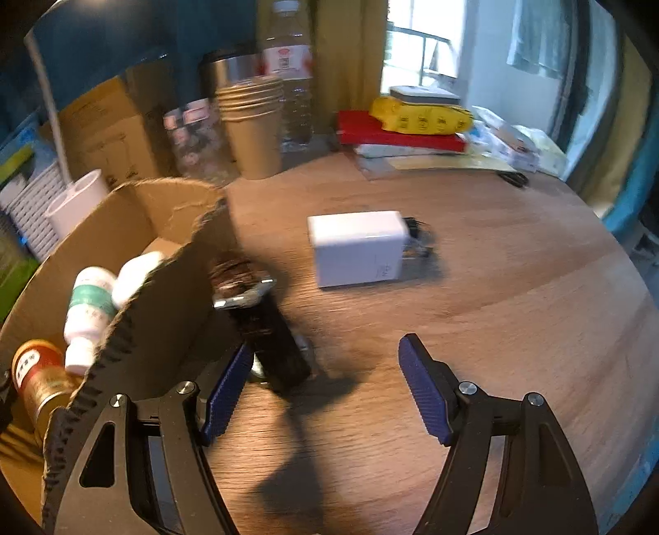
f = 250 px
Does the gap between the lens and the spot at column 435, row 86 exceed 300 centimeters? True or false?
false
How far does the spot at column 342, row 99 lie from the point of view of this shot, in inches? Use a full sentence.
The spot at column 342, row 99 lies at roughly 13.2 inches from the camera.
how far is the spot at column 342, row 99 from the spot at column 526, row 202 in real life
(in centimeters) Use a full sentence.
Going straight from the spot at column 526, row 202 to the spot at column 342, row 99 covers 31.1 centimeters.
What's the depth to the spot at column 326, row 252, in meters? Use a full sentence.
The spot at column 326, row 252 has a depth from the camera of 0.147 meters.
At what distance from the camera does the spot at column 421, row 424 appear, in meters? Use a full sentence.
The range from the camera to the spot at column 421, row 424 is 0.113 meters.
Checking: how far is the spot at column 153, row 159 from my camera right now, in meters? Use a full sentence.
Measured from the camera, the spot at column 153, row 159 is 0.222 meters away.
